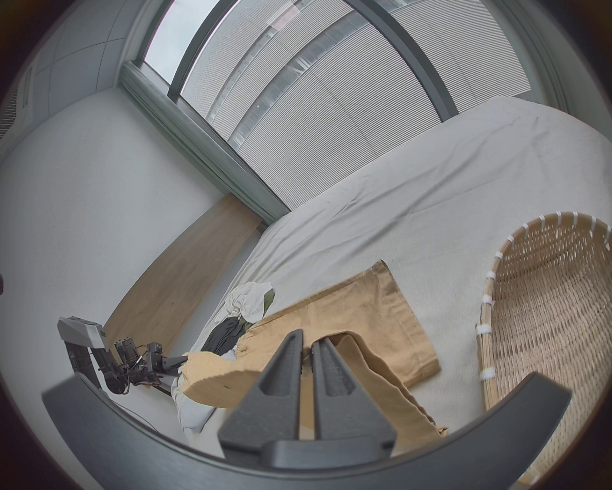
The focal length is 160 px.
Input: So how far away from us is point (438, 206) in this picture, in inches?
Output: Around 12.3 inches.
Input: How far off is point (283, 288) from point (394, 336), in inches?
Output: Around 16.0 inches.
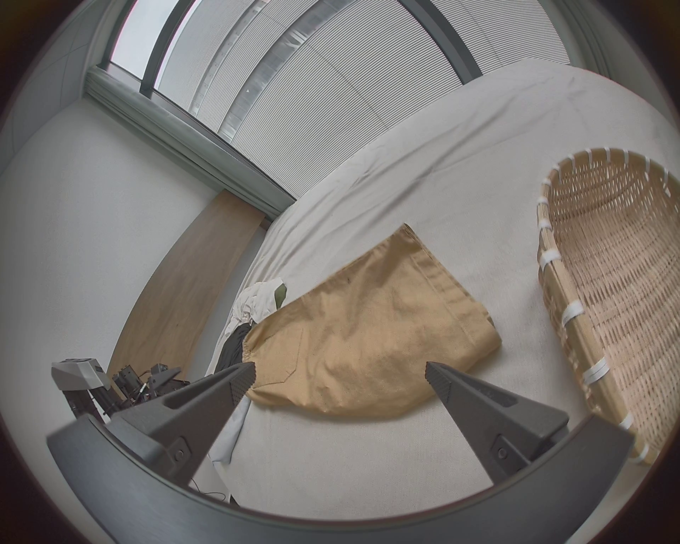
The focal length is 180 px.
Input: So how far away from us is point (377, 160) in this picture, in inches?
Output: Around 23.6 inches.
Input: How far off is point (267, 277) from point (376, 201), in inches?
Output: Around 20.8 inches.
